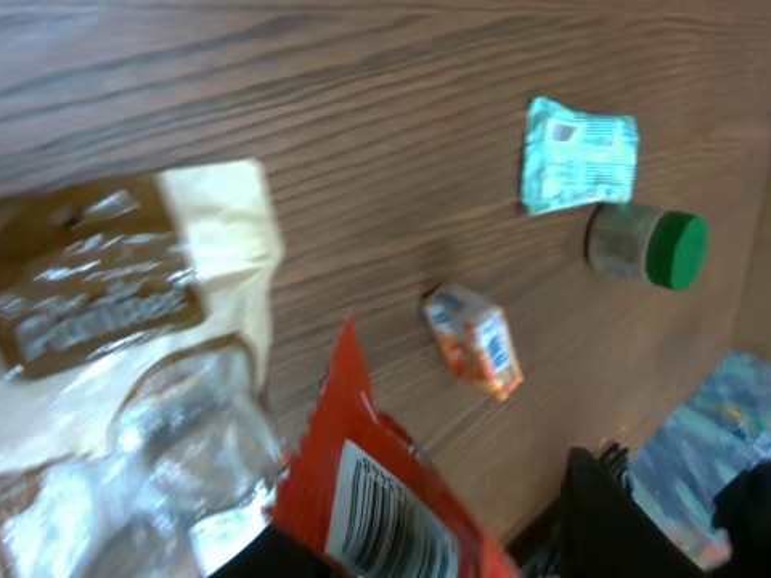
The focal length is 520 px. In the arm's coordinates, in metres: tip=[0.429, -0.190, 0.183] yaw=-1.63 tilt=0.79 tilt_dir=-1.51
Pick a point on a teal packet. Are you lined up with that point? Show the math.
Teal packet: at (580, 145)
Where the gripper would land if it went straight down: (153, 259)
Offset right in the picture ≈ 0.299 m
Offset up in the picture ≈ 0.026 m
Picture right, in the arm's axes = (cos(yaw), sin(yaw)) = (cos(-1.63), sin(-1.63)) = (-0.059, -0.998)
Picture up, in the arm's axes = (-sin(yaw), cos(yaw)) = (0.998, -0.059)
Move = offset right * picture right + offset up * picture up = 0.299 * (-0.059, -0.998) + 0.026 * (0.998, -0.059) = (0.008, -0.300) m
Goal = tip + move = (0.429, -0.190) + (0.008, -0.300) = (0.437, -0.490) m
Length of the move = sqrt(0.008^2 + (-0.300)^2) = 0.300 m
Lined up (within 0.02 m)? 0.300 >= 0.02, so no
